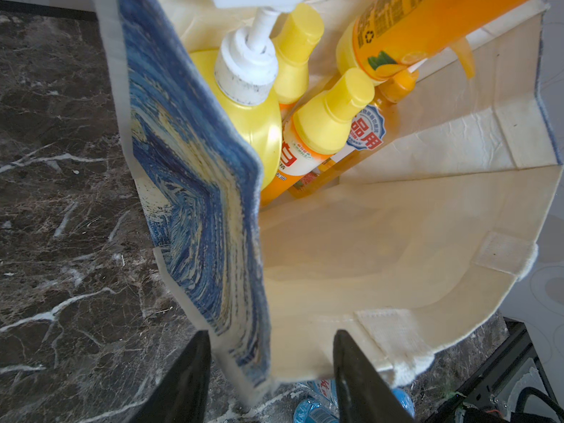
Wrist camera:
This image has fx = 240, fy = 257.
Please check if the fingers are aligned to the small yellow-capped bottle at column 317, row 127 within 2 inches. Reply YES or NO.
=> NO
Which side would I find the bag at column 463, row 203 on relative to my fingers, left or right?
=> Right
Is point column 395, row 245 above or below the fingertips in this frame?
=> Above
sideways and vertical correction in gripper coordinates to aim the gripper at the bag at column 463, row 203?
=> Right: 209 millimetres and down: 26 millimetres
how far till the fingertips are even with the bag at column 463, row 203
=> Approx. 171 millimetres
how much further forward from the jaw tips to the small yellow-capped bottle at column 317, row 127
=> Approx. 139 millimetres
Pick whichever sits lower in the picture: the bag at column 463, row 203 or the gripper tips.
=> The gripper tips
